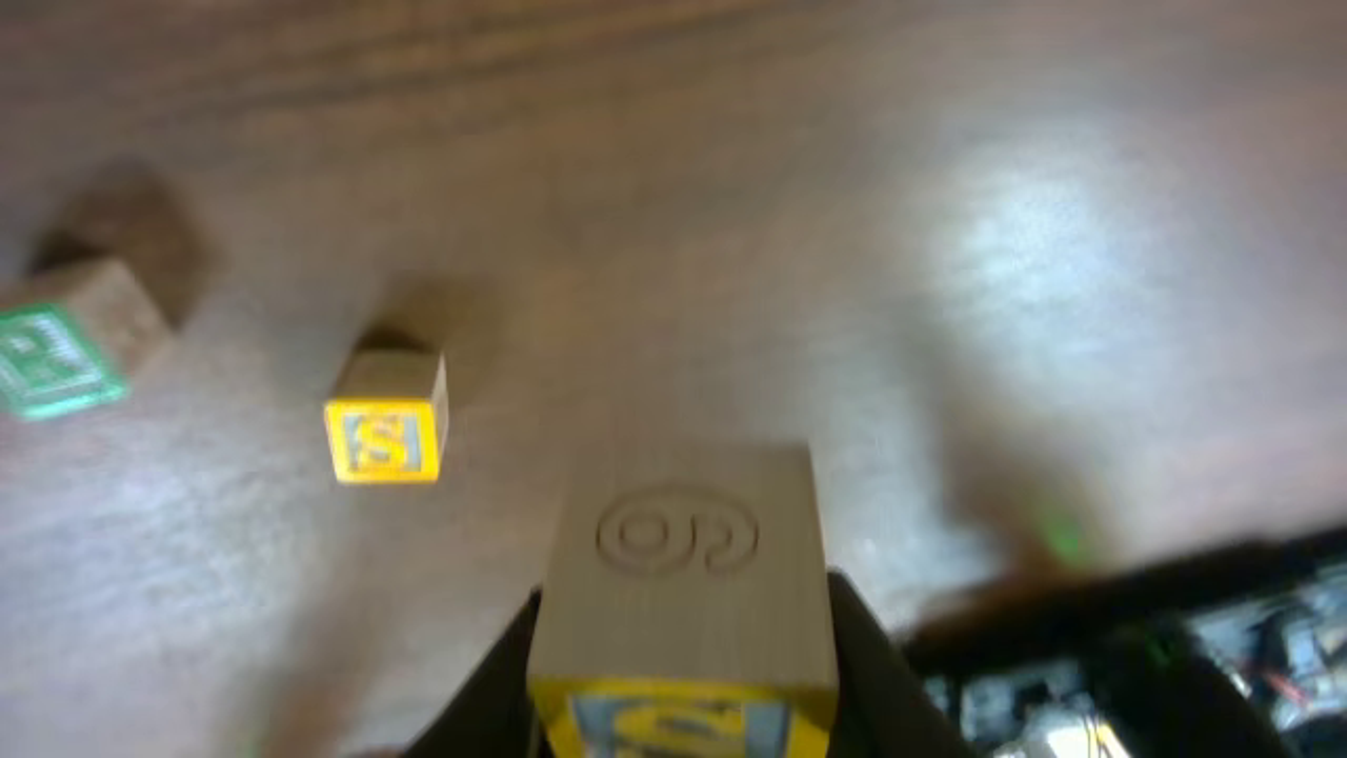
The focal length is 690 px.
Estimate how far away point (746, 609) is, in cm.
6.6
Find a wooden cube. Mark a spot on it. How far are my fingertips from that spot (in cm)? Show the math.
Where the fingertips would meet: at (667, 623), depth: about 9.5 cm
Wooden cube: at (680, 660), depth: about 6.2 cm
Ahead = object depth - fingertip depth = 6.2 - 9.5 = -3.3 cm
Right of the fingertips: about 0.2 cm
Down from the fingertips: about -0.8 cm
Total distance = sqrt(ahead^2 + right^2 + down^2) = sqrt((-3.3)^2 + 0.2^2 + (-0.8)^2) = 3.4 cm
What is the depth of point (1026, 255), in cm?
25.1
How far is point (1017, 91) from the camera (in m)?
0.218
